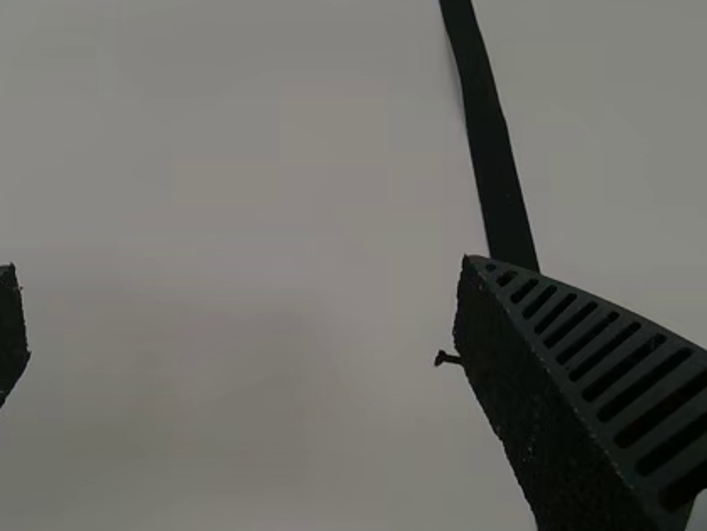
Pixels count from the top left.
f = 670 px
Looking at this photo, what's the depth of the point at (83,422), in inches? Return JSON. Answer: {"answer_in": 10.9}
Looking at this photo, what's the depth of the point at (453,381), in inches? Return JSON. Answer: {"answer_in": 12.1}
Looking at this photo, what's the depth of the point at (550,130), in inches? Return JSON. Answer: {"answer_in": 16.6}
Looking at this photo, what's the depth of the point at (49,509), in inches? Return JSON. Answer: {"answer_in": 10.0}
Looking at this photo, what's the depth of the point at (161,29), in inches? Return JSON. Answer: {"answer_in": 18.1}
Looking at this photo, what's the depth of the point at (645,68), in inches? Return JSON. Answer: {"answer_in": 18.6}
